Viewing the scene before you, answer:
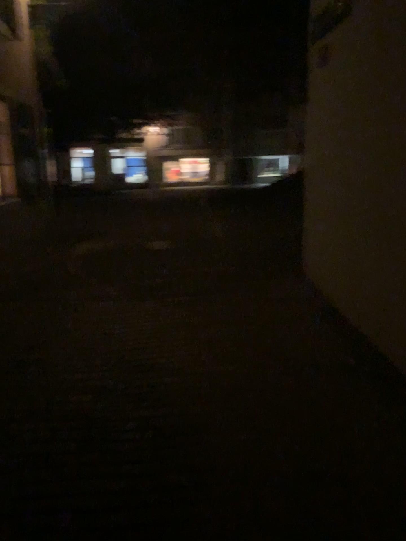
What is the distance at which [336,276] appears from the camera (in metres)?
3.53

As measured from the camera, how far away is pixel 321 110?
381 centimetres

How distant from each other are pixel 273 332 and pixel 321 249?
0.85m

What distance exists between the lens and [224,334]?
147 inches

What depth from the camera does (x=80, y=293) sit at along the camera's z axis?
4.81 metres

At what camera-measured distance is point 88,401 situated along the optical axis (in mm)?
2816

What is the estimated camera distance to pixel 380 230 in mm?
2727

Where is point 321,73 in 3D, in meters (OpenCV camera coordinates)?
(0.98, -1.57, 3.73)

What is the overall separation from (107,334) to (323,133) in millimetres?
2479

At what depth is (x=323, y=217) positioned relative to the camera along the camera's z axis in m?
3.86

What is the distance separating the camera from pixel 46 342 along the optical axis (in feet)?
12.0

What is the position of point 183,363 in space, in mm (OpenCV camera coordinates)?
(-131, 713, 3270)

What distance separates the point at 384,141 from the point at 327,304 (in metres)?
1.85

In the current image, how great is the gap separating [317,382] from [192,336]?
3.89 feet

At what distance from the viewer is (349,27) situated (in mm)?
3109

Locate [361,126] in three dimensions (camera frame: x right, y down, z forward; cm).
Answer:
(104, -90, 295)
